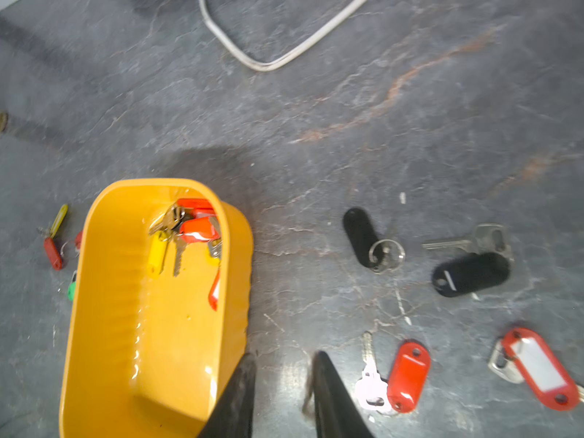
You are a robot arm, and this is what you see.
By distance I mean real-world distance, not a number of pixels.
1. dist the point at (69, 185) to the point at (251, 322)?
Roughly 33.8 centimeters in a straight line.
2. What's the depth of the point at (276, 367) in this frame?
It's 22.3 centimeters away.
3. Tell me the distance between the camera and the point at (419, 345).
Somewhere near 18.8 centimeters.
